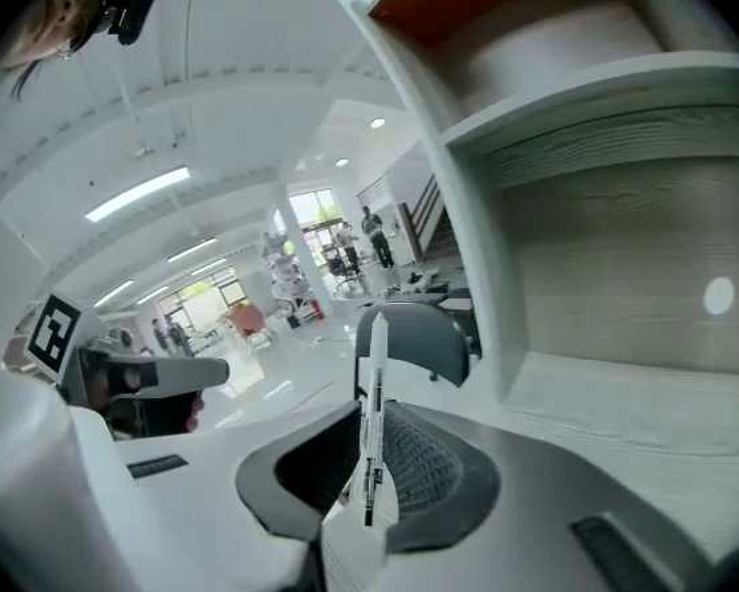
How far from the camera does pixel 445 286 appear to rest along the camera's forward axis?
6.730ft

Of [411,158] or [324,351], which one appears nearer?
[324,351]

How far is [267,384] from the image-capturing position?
82.90 inches

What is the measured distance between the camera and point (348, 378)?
5.741ft

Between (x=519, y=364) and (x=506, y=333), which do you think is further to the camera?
(x=519, y=364)

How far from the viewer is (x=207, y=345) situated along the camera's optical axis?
13.674 ft

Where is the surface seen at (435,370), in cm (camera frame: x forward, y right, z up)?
(48.6, 17.3, -19.6)

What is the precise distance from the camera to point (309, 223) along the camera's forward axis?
4.14 m

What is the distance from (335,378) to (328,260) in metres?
3.08

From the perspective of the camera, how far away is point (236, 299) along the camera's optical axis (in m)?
4.62

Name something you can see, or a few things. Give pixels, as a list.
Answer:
- pen (372, 382)

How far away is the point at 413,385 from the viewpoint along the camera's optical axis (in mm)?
1364

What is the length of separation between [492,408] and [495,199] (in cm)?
29.4

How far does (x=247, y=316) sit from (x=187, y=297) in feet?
7.77

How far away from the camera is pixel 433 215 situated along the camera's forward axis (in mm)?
4417

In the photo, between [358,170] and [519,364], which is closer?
[519,364]

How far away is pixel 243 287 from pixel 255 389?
3.52 meters

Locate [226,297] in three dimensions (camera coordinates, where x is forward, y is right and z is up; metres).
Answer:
(4.523, -3.677, -0.029)
